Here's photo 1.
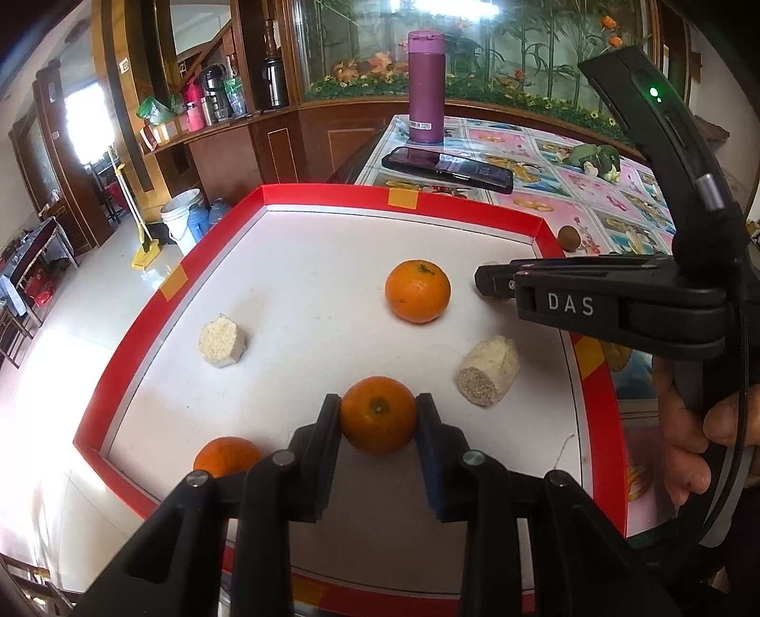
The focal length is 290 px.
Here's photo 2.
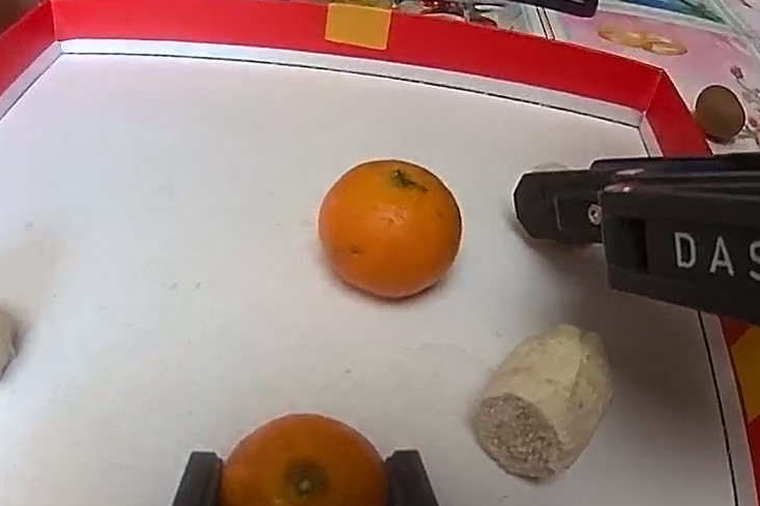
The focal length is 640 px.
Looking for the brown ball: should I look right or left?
Right
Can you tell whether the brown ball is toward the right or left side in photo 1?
Right
